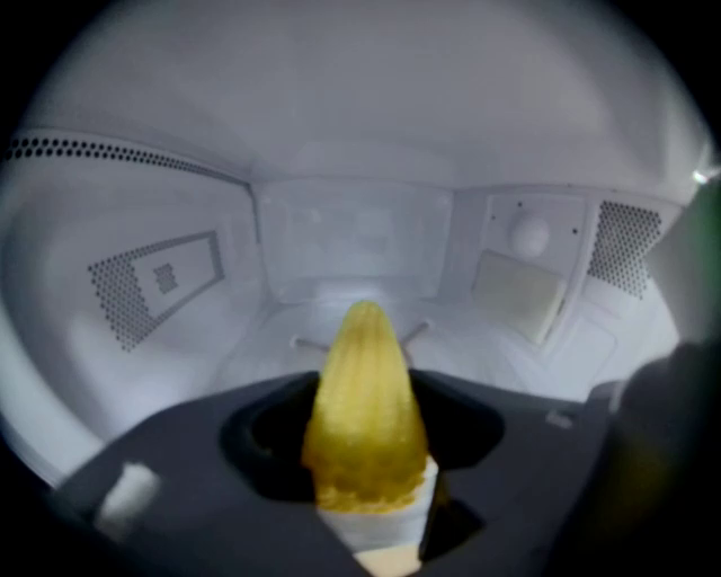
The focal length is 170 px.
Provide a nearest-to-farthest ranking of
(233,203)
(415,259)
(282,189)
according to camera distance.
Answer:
(233,203), (282,189), (415,259)

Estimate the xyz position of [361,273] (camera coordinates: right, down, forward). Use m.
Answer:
(-0.002, -0.024, 0.254)

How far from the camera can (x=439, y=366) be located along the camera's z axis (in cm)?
13.9

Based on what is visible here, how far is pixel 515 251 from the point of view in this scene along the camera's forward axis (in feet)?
0.450

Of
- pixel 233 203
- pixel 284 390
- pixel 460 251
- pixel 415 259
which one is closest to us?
pixel 284 390

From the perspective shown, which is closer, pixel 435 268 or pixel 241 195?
pixel 241 195

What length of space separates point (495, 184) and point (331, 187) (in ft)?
0.646

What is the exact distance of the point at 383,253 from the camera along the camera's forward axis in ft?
0.803

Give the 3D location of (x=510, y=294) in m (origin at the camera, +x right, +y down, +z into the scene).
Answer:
(0.156, 0.006, 0.145)

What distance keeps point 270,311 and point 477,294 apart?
0.275m

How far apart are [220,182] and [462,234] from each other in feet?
0.973

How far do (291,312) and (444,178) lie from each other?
262 millimetres

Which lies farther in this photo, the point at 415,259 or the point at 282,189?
the point at 415,259

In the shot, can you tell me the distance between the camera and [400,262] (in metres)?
0.254

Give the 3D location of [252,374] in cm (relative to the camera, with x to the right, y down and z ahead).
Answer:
(-9.9, 7.8, 12.8)

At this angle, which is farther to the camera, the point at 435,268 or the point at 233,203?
the point at 435,268

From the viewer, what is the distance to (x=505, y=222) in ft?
0.475

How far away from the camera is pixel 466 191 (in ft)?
0.633

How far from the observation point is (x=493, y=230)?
0.162 meters

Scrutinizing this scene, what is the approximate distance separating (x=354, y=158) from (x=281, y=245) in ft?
0.465

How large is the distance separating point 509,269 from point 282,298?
29.2cm

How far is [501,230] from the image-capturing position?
0.151 meters

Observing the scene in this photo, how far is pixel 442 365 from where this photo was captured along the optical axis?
140 millimetres
